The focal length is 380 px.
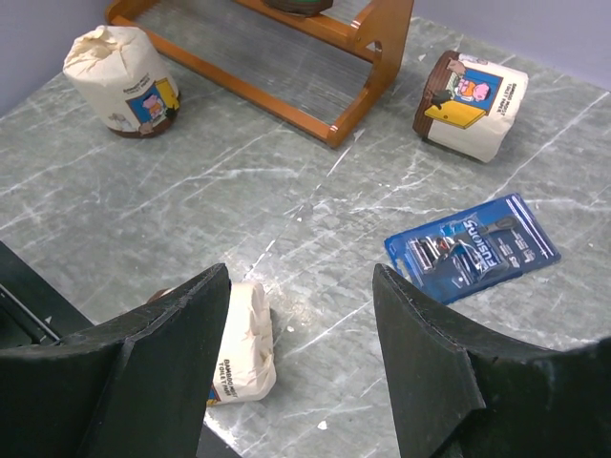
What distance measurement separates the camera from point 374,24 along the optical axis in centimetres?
43.1

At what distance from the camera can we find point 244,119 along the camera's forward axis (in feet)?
1.892

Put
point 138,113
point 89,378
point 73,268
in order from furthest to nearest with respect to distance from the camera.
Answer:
point 138,113, point 73,268, point 89,378

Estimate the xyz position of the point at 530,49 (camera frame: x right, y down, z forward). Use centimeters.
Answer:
(35.4, -28.9, 60.4)

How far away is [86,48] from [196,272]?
33.1 cm

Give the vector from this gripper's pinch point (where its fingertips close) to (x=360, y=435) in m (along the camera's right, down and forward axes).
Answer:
(0.055, 0.198, 0.237)

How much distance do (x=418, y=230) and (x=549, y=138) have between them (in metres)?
0.253

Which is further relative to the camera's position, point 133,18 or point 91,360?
point 133,18

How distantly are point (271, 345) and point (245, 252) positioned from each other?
5.25 inches

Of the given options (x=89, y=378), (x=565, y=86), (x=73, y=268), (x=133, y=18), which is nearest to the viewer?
(x=89, y=378)

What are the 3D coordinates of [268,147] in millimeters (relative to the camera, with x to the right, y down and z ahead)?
(-64, -117, 552)

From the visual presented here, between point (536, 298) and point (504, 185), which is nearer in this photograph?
point (536, 298)

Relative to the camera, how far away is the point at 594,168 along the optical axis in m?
0.514

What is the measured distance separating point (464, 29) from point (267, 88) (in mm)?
357

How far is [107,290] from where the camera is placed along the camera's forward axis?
468 millimetres

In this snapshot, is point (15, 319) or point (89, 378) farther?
point (15, 319)

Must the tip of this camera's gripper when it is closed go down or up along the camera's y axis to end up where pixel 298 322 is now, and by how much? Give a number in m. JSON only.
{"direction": "down", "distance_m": 0.094}

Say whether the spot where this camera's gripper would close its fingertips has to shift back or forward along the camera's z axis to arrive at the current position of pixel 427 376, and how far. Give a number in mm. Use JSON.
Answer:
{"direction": "back", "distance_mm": 73}

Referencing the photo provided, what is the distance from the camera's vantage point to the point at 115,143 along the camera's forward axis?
1.867ft

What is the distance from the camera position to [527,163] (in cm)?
52.2

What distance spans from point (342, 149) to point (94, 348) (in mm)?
504

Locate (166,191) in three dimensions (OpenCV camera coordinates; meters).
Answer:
(-0.205, -0.050, 0.527)

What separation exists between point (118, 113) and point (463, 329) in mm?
562

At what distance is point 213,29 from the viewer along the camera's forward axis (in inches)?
26.45

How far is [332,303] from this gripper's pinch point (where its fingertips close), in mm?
309

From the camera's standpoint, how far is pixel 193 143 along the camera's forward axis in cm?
56.1

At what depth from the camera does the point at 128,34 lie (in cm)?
50.5
